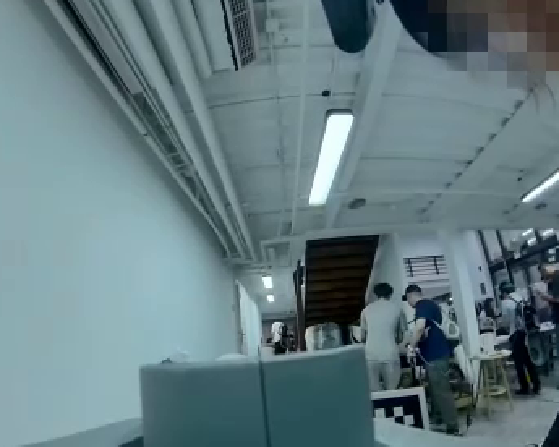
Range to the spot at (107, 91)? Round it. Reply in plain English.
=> Along the camera's viewing axis, the spot at (107, 91) is 126 cm out.
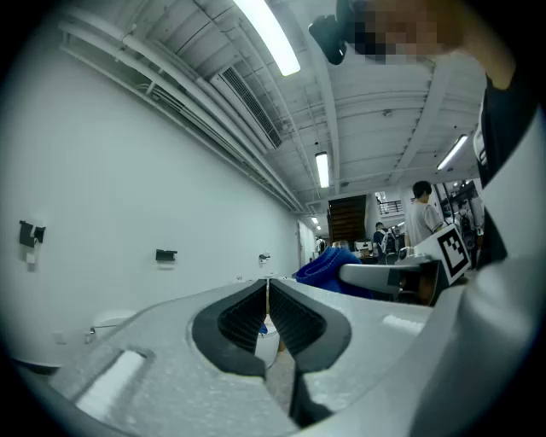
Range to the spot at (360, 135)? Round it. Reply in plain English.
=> Along the camera's viewing axis, the spot at (360, 135) is 174 cm out.
